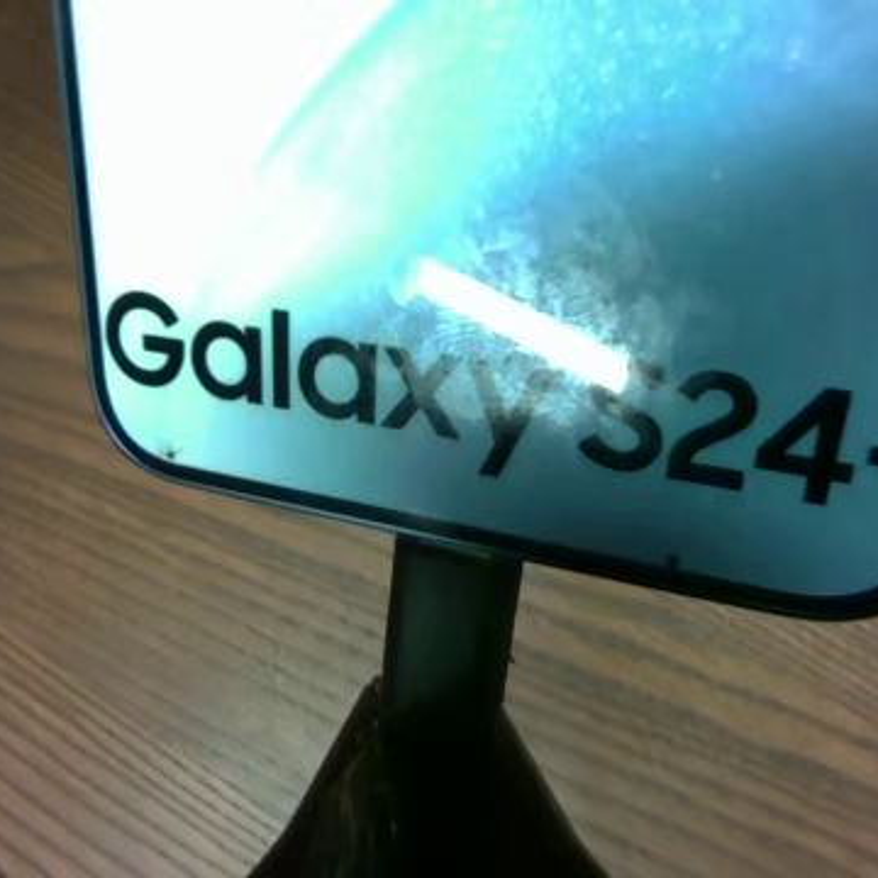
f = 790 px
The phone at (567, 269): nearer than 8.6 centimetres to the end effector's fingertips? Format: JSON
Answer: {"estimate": true}
